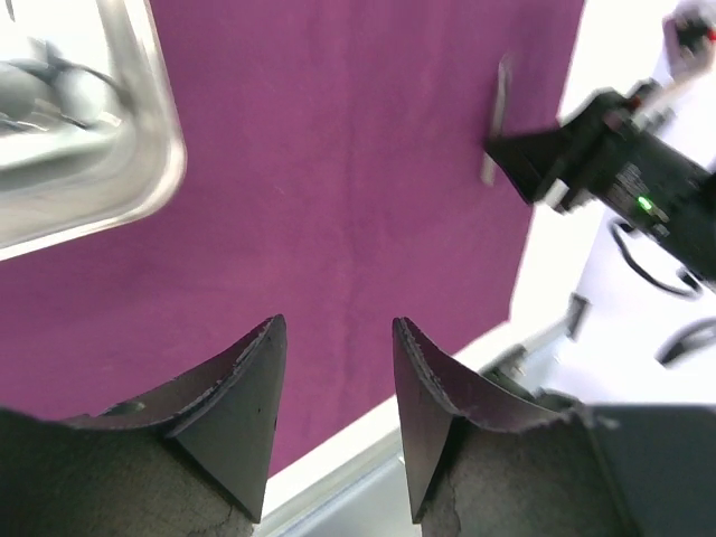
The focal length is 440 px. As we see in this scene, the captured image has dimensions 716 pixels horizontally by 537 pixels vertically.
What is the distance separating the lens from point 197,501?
69 millimetres

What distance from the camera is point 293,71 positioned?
0.262m

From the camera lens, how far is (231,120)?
0.250 meters

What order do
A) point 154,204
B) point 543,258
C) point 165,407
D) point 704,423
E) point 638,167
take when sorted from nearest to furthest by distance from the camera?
point 704,423, point 165,407, point 154,204, point 638,167, point 543,258

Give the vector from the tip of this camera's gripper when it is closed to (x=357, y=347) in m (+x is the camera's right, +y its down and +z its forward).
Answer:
(0.007, 0.053, 0.271)

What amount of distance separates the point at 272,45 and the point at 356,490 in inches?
19.97

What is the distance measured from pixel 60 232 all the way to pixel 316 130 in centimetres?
16.5

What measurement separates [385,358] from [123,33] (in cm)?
35.9

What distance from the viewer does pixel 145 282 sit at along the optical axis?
25.6cm

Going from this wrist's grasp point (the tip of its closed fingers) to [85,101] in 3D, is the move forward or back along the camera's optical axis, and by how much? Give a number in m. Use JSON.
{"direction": "forward", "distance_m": 0.050}

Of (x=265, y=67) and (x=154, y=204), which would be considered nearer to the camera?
(x=154, y=204)

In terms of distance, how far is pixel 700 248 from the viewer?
0.943ft

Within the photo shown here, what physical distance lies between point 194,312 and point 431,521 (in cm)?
23.7

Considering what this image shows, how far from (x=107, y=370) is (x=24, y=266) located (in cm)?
8.2

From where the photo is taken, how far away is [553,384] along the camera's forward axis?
93.9 cm

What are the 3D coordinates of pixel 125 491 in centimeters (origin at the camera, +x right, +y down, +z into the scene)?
(-2.8, 2.7, 5.4)

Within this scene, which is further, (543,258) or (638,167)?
(543,258)

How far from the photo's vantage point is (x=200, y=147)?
24.5 centimetres

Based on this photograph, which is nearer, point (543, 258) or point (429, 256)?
point (429, 256)

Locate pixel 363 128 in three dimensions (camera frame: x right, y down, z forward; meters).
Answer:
(0.005, -0.104, 0.314)

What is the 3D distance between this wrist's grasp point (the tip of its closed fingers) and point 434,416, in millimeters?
77

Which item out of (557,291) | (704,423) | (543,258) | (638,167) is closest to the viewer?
(704,423)

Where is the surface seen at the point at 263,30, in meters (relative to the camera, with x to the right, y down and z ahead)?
(-0.051, -0.134, 0.241)

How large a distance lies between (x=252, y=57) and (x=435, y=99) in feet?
0.533

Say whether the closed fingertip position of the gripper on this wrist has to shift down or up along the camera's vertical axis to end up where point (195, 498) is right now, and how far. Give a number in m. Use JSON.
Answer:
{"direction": "down", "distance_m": 0.018}

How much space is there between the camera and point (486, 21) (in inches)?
13.77

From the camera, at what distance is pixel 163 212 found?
0.246 meters
